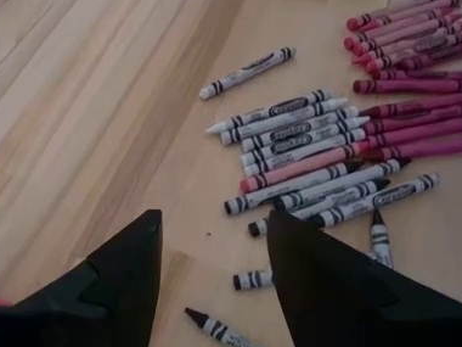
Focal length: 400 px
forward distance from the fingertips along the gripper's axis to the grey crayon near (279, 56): 20 centimeters
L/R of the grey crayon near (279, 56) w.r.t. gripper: right
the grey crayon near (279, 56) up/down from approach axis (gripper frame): up by 3 centimeters
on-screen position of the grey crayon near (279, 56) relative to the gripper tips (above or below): above
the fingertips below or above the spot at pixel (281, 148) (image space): below
